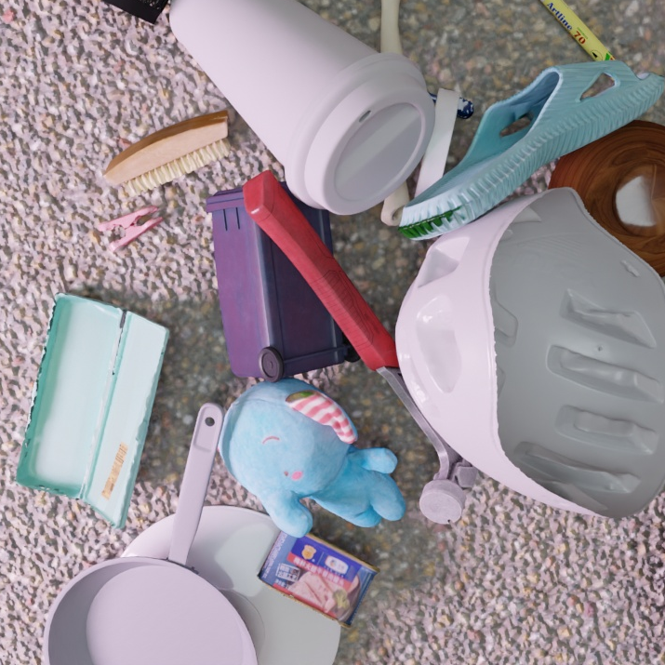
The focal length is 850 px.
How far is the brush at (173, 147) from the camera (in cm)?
74.8
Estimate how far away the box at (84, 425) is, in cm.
77.2
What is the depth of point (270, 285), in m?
0.681
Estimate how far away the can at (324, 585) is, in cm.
77.7
